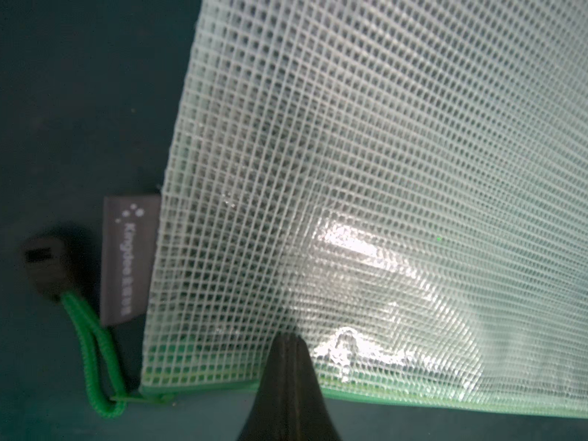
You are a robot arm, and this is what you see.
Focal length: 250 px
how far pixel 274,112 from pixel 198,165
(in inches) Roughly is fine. Around 1 inch.
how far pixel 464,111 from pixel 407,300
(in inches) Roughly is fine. Around 3 inches.
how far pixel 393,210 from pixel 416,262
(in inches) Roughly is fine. Around 1 inch.
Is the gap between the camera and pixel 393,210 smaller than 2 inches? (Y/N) N
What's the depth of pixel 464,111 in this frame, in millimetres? About 83 millimetres.
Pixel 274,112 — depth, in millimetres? Somewhere near 70 millimetres.
